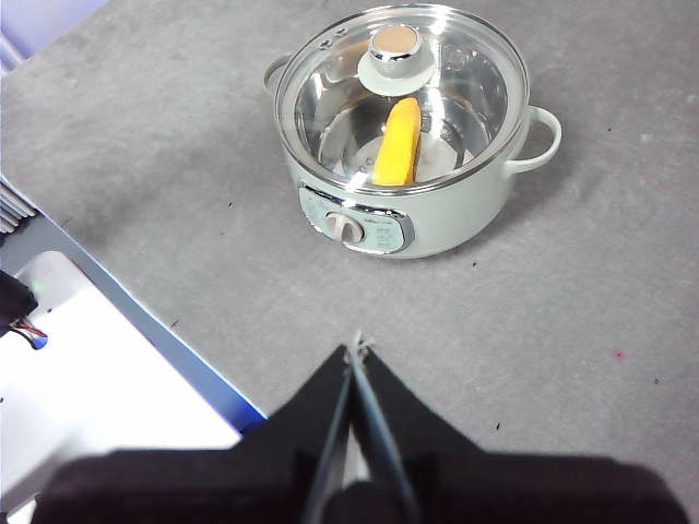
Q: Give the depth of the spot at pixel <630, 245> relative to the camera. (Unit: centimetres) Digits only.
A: 51
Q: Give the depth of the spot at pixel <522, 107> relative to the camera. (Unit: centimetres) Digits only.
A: 44
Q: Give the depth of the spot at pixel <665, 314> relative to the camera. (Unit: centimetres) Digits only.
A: 47
